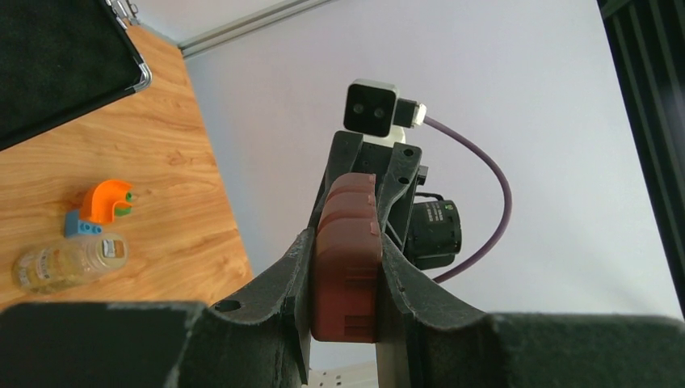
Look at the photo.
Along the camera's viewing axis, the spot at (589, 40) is 0.77 meters out.
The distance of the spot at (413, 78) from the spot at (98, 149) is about 0.64 meters.
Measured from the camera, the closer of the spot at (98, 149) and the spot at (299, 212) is the spot at (98, 149).
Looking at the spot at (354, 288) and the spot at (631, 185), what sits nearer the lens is the spot at (354, 288).
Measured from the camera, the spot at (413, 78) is 0.82 meters away.
